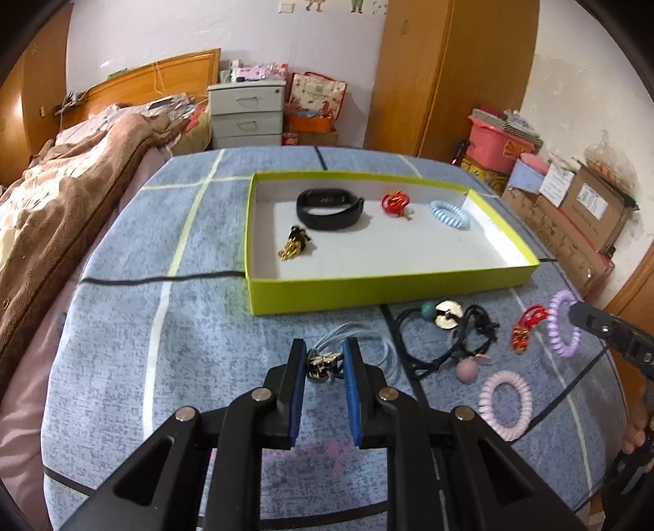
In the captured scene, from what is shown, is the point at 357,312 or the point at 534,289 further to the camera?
the point at 534,289

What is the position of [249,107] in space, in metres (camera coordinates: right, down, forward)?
(-0.371, -0.871, 1.003)

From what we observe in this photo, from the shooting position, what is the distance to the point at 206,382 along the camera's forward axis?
12.2cm

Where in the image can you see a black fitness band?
(330, 208)

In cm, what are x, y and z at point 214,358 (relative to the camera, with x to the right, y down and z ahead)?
(-6.4, 4.5, 13.3)

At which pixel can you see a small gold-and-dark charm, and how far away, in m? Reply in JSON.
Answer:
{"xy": [323, 362], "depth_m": 0.122}

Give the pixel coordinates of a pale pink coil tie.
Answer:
[506,402]

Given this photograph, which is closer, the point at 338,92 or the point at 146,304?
the point at 146,304

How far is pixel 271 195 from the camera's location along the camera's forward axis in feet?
0.810

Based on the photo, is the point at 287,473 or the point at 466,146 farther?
the point at 466,146

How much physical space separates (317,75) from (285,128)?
17.41 inches

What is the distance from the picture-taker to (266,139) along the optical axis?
1.171 meters

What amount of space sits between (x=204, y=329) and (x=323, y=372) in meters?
0.080

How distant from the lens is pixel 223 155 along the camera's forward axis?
1.104 ft

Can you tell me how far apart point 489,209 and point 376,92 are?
1581mm

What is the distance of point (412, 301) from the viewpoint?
0.179m

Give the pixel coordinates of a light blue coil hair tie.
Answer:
(450, 215)

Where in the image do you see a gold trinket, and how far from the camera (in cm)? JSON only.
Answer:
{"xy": [295, 243], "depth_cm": 19.3}

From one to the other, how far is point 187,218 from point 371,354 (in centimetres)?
20.9

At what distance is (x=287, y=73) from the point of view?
115.2 centimetres

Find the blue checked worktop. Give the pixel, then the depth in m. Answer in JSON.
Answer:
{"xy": [164, 347], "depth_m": 0.129}

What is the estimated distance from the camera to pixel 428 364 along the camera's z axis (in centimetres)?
14.0

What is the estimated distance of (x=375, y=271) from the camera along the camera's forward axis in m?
0.196
